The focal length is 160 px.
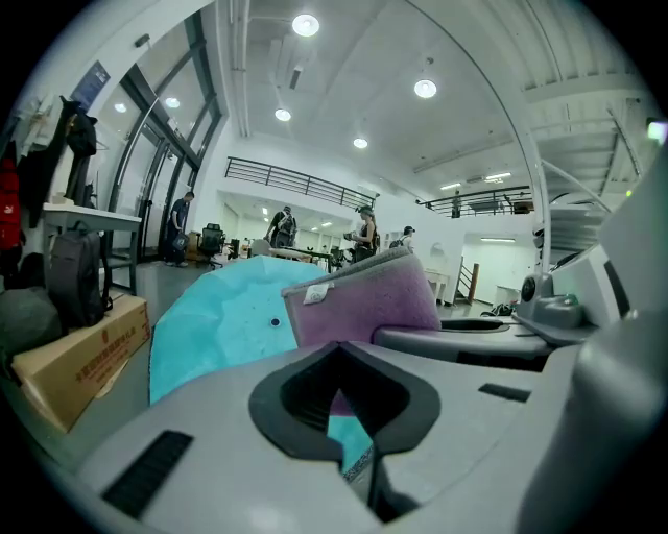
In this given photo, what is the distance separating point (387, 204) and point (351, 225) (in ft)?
5.71

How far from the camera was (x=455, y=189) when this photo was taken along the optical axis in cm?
615.7

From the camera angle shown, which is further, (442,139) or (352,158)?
(352,158)

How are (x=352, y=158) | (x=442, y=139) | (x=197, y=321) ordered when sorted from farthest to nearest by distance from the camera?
1. (x=352, y=158)
2. (x=442, y=139)
3. (x=197, y=321)

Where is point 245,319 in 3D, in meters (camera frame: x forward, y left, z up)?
(0.368, 0.235, -0.143)

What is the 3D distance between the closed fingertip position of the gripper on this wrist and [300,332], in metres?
0.04

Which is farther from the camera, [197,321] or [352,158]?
[352,158]

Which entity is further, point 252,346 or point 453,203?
point 453,203

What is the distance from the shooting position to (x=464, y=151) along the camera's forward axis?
4385 millimetres

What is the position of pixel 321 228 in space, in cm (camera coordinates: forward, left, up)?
(701.2, 61.9, 163.9)

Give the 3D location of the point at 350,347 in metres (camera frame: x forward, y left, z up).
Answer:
(0.096, -0.009, -0.054)

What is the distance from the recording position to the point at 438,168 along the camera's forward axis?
5694mm

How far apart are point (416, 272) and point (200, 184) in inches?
214.36

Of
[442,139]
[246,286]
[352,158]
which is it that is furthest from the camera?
[352,158]

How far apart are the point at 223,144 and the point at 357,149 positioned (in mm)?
4864

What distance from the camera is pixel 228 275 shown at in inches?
18.41

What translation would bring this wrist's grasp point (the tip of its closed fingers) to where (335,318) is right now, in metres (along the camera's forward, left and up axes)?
(0.009, 0.008, 0.011)

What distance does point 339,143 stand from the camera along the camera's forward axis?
17.187ft

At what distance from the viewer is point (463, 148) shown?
4.31 m

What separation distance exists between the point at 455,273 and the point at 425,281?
447.7 cm

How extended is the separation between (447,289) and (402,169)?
5686mm

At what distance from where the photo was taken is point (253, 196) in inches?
191.67

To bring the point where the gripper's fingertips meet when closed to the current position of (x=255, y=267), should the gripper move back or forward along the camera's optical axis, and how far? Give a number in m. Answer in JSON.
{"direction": "forward", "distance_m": 0.429}

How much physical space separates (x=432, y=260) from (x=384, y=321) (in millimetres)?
4698

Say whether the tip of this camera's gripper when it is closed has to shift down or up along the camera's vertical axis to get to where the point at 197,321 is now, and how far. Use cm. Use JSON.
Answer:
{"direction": "down", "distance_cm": 9.7}

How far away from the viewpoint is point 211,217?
14.169ft

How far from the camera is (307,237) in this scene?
7093 millimetres
